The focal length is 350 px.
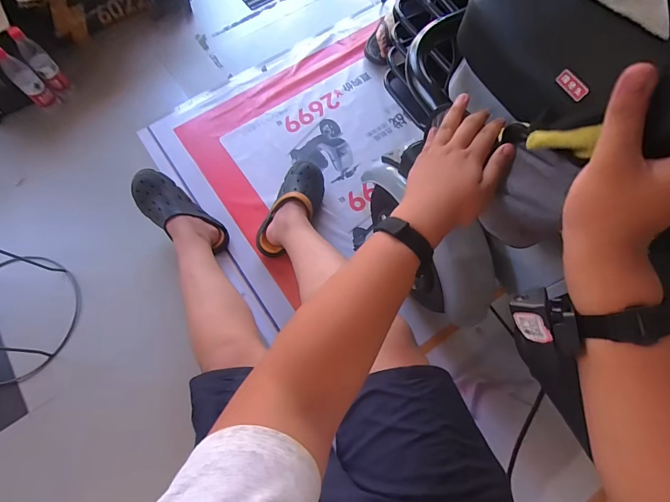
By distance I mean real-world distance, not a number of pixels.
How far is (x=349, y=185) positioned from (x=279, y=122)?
36.3 cm

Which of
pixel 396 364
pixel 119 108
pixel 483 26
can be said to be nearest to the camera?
pixel 483 26

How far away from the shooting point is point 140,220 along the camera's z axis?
144.9 centimetres

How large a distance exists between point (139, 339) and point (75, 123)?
901 mm

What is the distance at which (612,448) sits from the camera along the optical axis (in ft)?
0.91

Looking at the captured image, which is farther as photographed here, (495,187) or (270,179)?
(270,179)

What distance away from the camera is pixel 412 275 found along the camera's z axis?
0.36 meters

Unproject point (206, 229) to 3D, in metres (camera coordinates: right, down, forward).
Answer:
(-0.368, -0.062, 0.991)

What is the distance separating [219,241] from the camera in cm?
101.0

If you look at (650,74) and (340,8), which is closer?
(650,74)

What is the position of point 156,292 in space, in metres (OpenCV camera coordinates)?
(-0.700, 0.164, 1.352)

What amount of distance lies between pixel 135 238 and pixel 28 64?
66.4 cm

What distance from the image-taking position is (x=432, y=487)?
18.35 inches

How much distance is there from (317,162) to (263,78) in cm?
44.3

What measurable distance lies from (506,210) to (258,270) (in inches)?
30.74

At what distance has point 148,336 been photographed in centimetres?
129.1

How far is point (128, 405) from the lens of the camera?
123.6 centimetres

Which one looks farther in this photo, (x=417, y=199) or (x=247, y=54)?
(x=247, y=54)

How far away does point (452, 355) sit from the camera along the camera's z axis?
3.019 feet

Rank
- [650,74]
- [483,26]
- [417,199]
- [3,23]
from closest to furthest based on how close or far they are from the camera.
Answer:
[650,74] → [417,199] → [483,26] → [3,23]

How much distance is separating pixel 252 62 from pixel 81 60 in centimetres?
73.4

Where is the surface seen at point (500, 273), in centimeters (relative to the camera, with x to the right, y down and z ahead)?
(31.7, 4.4, 67.4)

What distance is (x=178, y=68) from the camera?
56.23 inches
